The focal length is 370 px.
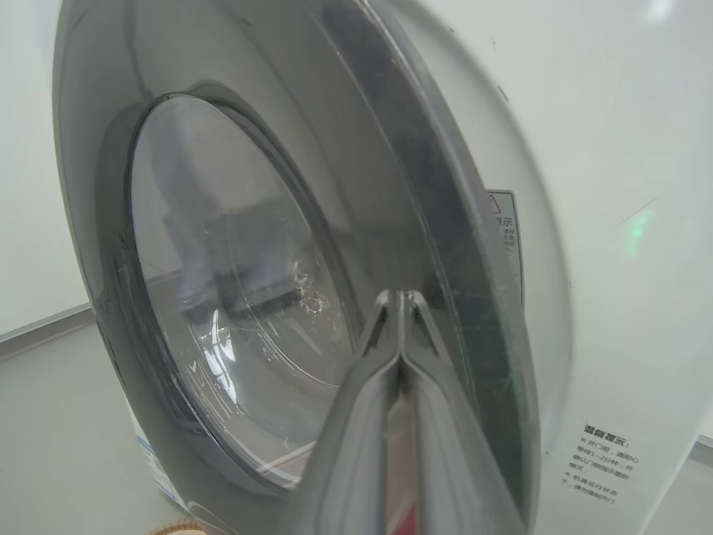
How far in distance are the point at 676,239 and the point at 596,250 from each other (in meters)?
0.03

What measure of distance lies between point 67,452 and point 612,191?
880 millimetres

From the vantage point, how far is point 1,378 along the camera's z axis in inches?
31.55

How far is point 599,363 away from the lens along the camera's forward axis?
0.500 ft

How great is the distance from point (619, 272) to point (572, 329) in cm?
3.3

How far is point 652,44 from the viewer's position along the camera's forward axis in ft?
0.36

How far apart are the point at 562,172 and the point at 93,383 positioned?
0.98 m

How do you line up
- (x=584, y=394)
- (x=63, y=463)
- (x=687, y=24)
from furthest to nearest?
1. (x=63, y=463)
2. (x=584, y=394)
3. (x=687, y=24)

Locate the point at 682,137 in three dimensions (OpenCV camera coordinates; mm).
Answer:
(112, -45, 114)

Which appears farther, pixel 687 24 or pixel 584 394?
pixel 584 394

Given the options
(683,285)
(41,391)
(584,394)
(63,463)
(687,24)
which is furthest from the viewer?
(41,391)

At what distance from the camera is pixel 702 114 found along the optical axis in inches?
4.30

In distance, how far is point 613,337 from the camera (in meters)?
0.15

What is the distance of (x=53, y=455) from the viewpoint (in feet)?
2.14

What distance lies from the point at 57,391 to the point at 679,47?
3.441ft

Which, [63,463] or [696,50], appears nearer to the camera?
[696,50]

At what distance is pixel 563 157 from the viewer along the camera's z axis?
13.8 centimetres

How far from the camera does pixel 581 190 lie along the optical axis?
137 mm

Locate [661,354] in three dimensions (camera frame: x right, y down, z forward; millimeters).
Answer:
(124, 35, 138)

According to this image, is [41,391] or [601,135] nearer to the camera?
[601,135]

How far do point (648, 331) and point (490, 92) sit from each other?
0.385ft

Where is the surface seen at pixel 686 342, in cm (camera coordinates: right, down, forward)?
(13.0, 3.0, 13.1)

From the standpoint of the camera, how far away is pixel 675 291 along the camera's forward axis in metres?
0.13
